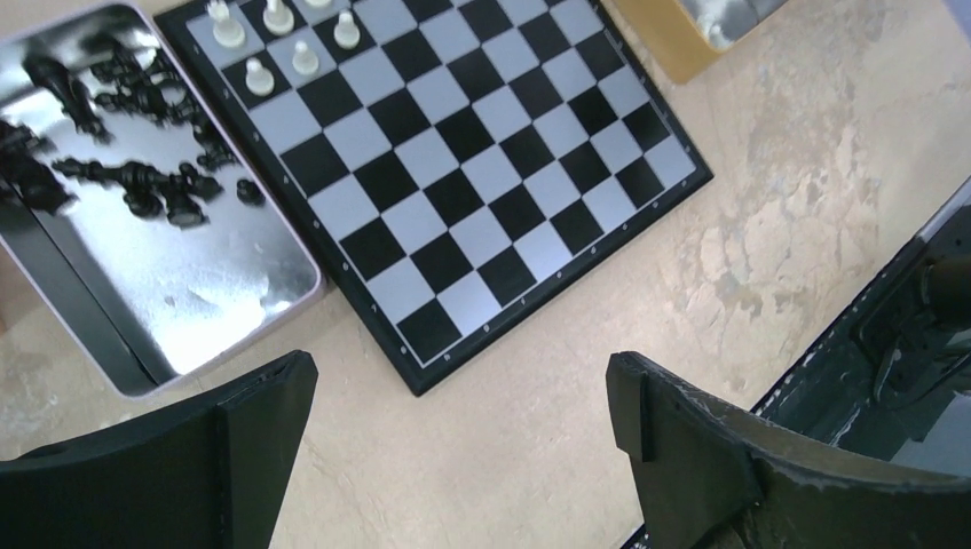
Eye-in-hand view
Q1. Please report the distance between the fingertips and the grey tray at pixel (163, 294). (in meters) No need to be exact.
A1. 0.24

Q2. Camera distance of the board at pixel (476, 153) in meters? No need to be exact.
A2. 0.34

Q3. What's the horizontal offset of the white pawn at pixel (345, 31) from the tool tip in this view in meters? No need to be exact.
A3. left 0.09

Q4. Going 0.2 metres along the direction the fingers point: short of the white pawn at pixel (345, 31) still? (Y/N)
A4. Y

